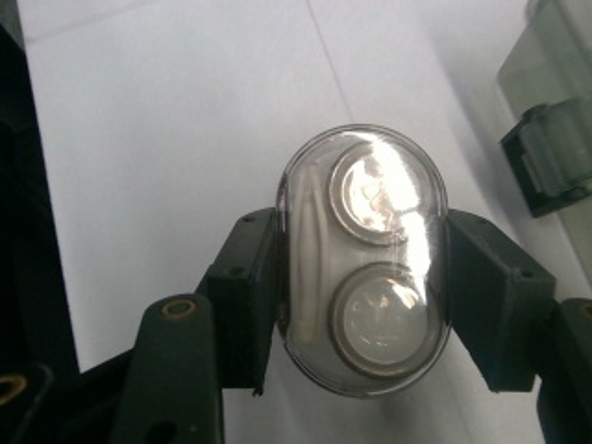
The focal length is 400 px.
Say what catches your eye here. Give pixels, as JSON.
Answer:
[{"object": "clear oval case", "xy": [363, 185]}]

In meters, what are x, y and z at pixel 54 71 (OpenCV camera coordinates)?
(-0.090, -0.056, 0.155)

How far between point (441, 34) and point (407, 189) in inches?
3.45

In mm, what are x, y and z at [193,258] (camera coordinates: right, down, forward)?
(-33, 12, 134)

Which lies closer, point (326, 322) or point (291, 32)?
point (326, 322)

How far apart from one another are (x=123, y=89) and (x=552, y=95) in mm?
139

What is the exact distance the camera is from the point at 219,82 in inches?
5.74

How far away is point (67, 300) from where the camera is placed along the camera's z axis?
0.14 metres

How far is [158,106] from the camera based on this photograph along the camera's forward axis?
14.7 centimetres

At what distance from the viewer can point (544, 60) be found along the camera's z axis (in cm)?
9.9

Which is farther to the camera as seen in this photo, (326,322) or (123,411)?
(326,322)

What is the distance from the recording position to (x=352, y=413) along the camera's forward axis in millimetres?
118

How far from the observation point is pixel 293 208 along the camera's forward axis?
0.08 meters

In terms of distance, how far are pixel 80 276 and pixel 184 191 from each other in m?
0.04

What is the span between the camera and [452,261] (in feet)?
0.28

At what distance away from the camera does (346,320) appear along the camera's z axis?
0.08m

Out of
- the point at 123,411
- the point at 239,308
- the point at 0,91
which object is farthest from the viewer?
the point at 0,91

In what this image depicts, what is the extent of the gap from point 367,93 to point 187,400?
11.7cm
